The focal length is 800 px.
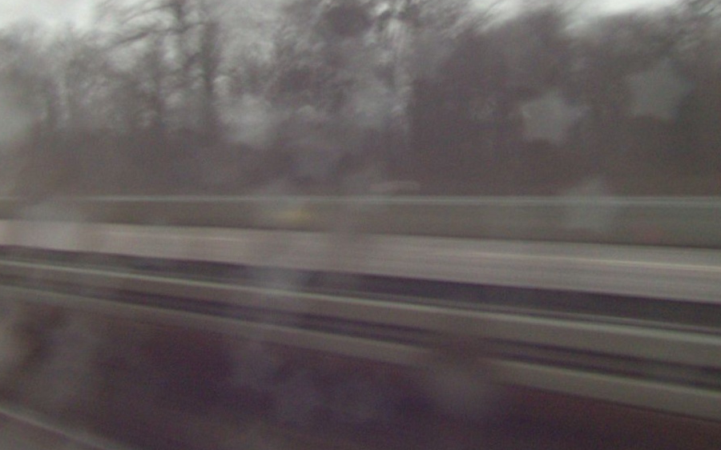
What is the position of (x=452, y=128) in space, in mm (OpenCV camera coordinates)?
(454, -468, 3972)

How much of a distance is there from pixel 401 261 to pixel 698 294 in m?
1.44

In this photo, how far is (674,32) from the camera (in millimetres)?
41482

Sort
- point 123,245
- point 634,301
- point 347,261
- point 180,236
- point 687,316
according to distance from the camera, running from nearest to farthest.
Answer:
point 687,316 < point 634,301 < point 347,261 < point 180,236 < point 123,245

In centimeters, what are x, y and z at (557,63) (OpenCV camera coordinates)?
(901, -721, 3664)

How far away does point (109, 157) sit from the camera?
4864 centimetres

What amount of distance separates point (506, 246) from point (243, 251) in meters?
1.84

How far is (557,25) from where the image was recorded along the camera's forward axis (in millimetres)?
38695

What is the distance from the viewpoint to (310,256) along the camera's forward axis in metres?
4.60

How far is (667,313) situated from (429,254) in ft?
3.90

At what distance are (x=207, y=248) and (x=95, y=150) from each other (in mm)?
47579

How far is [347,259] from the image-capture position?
14.8ft

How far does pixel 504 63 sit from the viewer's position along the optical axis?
36193mm

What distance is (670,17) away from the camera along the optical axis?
1630 inches

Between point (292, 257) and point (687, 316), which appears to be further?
point (292, 257)

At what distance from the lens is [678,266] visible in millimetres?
3525

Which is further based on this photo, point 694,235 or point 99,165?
point 99,165

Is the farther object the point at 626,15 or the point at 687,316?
the point at 626,15

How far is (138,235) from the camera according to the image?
19.3 ft

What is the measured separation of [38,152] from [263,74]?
1754 cm

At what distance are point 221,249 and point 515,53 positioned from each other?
3360cm

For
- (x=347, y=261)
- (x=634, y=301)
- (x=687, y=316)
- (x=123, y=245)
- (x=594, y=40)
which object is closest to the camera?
(x=687, y=316)

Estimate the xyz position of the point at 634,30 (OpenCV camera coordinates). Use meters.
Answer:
(14.26, -9.88, 41.77)
